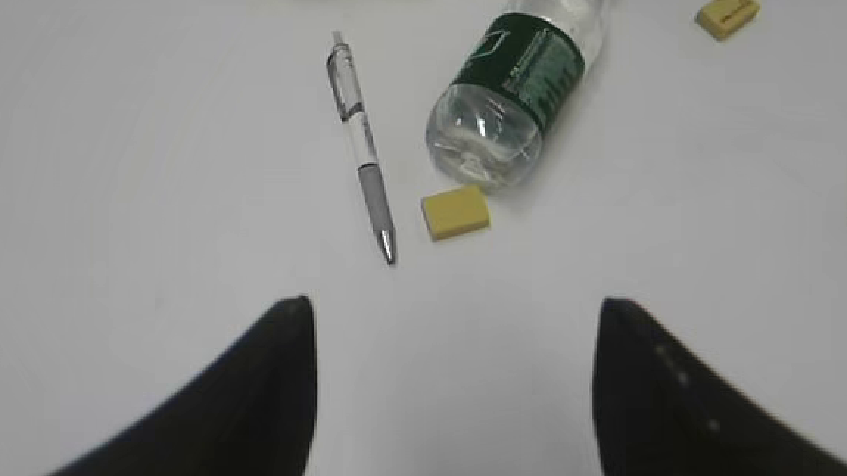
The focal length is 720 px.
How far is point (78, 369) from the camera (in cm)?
34.2
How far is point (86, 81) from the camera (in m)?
0.42
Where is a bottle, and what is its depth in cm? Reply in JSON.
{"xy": [491, 120], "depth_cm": 35.3}
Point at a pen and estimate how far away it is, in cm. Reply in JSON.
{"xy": [341, 65], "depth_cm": 41.7}
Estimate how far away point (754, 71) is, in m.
0.43
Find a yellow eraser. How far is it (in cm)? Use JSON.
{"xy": [458, 211], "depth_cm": 37.2}
